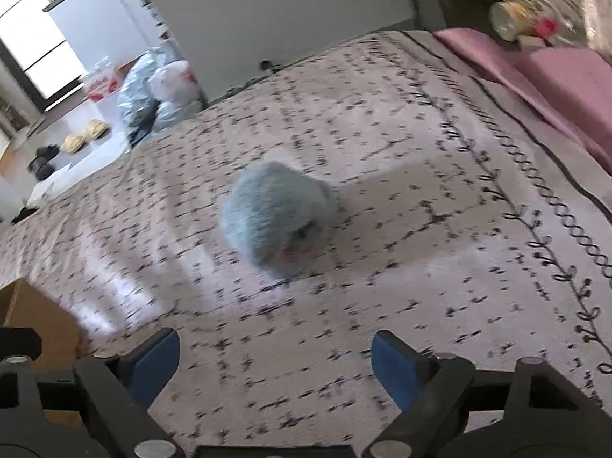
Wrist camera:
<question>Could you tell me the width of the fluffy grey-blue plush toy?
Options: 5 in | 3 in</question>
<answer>3 in</answer>
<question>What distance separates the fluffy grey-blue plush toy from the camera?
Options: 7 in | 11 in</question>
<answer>11 in</answer>
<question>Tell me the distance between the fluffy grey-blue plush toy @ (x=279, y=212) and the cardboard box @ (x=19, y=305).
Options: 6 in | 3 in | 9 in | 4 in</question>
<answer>9 in</answer>
